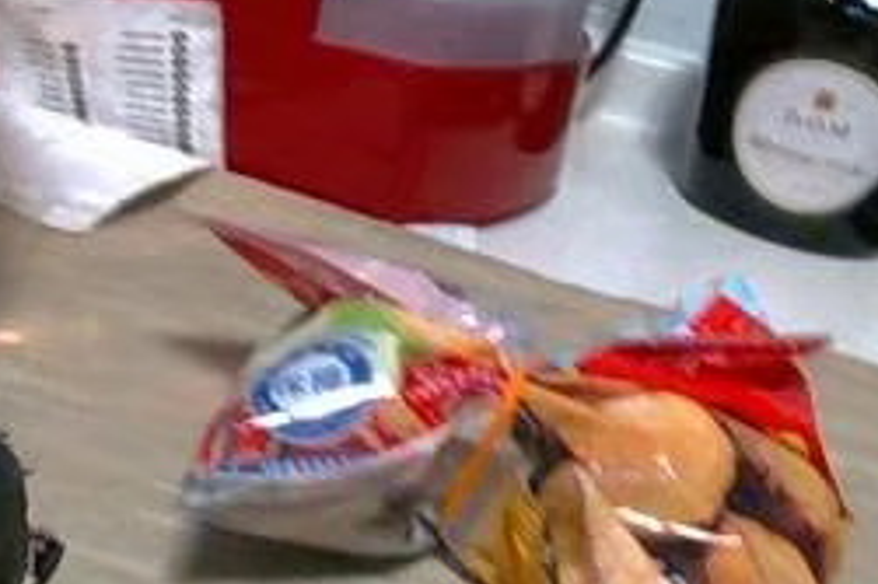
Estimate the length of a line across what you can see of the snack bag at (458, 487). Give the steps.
True size ≈ 10.9 cm
Endpoints: (202, 452), (843, 540)
Size in pixels = √((843 - 202)² + (540 - 452)²) = 647 px
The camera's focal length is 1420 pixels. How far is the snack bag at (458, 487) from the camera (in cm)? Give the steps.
Depth = focal length × true size / size in pixels = 1420 × 10.9 / 647 = 23.9 cm
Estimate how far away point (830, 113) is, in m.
0.475
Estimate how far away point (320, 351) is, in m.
0.228
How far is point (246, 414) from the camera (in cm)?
22.2
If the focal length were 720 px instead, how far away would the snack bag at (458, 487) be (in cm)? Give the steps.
Depth = focal length × true size / size in pixels = 720 × 10.9 / 647 = 12.1 cm
